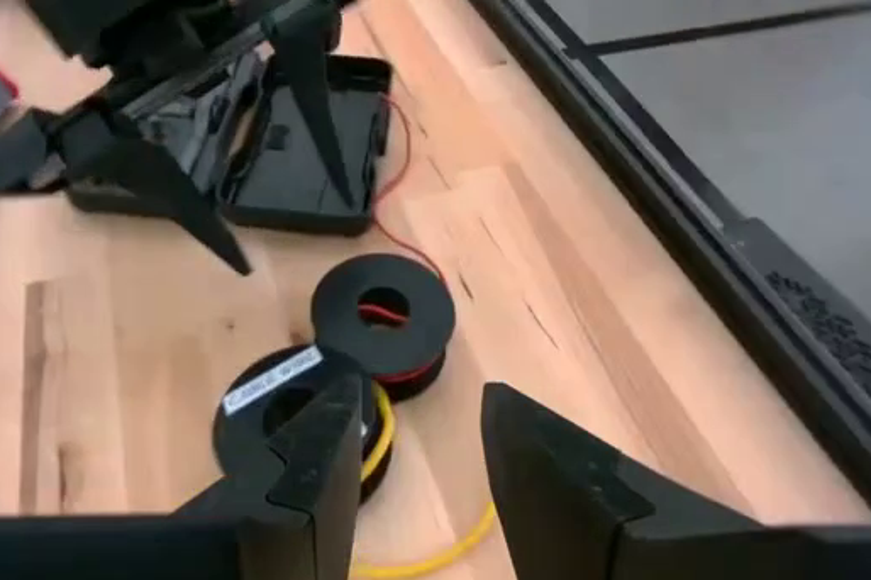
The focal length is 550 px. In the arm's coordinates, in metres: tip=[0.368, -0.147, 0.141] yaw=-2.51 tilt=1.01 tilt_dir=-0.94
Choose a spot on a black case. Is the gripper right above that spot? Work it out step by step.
Black case: at (275, 192)
Where the gripper would land: (398, 569)
Error right in the picture ~ -0.070 m
Error up in the picture ~ 0.209 m
Picture right, in the arm's axes = (cos(yaw), sin(yaw)) = (cos(-2.51), sin(-2.51)) = (-0.807, -0.590)
Picture up, in the arm's axes = (-sin(yaw), cos(yaw)) = (0.590, -0.807)
Move = error right * picture right + error up * picture up = -0.070 * (-0.807, -0.590) + 0.209 * (0.590, -0.807) = (0.180, -0.127) m
New position = tip + move = (0.368, -0.147) + (0.180, -0.127) = (0.548, -0.274) m
Length of the move = sqrt(0.180**2 + (-0.127)**2) = 0.220 m
Lined up (within 0.02 m)? 0.220 >= 0.02, so no
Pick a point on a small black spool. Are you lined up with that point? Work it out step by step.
Small black spool: at (380, 290)
Where the gripper would land: (398, 569)
Error right in the picture ~ -0.007 m
Error up in the picture ~ 0.117 m
Picture right, in the arm's axes = (cos(yaw), sin(yaw)) = (cos(-2.51), sin(-2.51)) = (-0.807, -0.590)
Picture up, in the arm's axes = (-sin(yaw), cos(yaw)) = (0.590, -0.807)
Move = error right * picture right + error up * picture up = -0.007 * (-0.807, -0.590) + 0.117 * (0.590, -0.807) = (0.075, -0.090) m
New position = tip + move = (0.368, -0.147) + (0.075, -0.090) = (0.443, -0.237) m
Length of the move = sqrt(0.075**2 + (-0.090)**2) = 0.117 m
Lined up (within 0.02 m)? 0.117 >= 0.02, so no
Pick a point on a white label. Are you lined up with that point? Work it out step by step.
White label: at (300, 362)
Where the gripper would land: (398, 569)
Error right in the picture ~ -0.041 m
Error up in the picture ~ 0.072 m
Picture right, in the arm's axes = (cos(yaw), sin(yaw)) = (cos(-2.51), sin(-2.51)) = (-0.807, -0.590)
Picture up, in the arm's axes = (-sin(yaw), cos(yaw)) = (0.590, -0.807)
Move = error right * picture right + error up * picture up = -0.041 * (-0.807, -0.590) + 0.072 * (0.590, -0.807) = (0.076, -0.034) m
New position = tip + move = (0.368, -0.147) + (0.076, -0.034) = (0.444, -0.181) m
Length of the move = sqrt(0.076**2 + (-0.034)**2) = 0.083 m
Lined up (within 0.02 m)? 0.083 >= 0.02, so no
